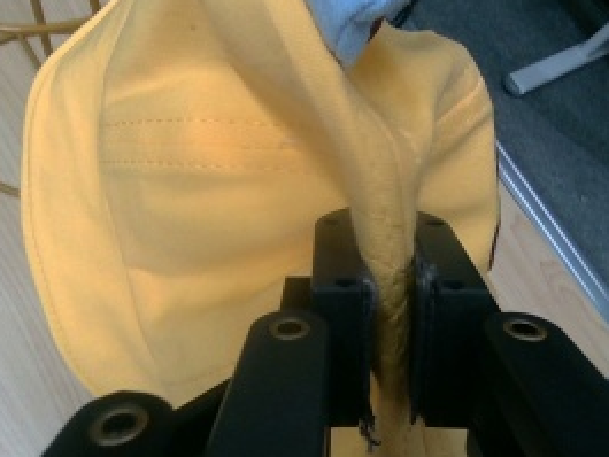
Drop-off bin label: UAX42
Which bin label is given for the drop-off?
UAX42

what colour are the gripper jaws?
Black

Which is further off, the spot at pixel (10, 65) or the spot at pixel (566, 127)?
spot at pixel (566, 127)

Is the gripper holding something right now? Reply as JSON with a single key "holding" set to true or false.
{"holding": true}

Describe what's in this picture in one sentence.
A black two-jaw gripper is pinching a piece of yellow stitched fabric that looks like a hat, above a light wood floor with a dark carpet at the upper right.

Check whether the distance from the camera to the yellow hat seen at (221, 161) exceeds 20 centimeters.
no

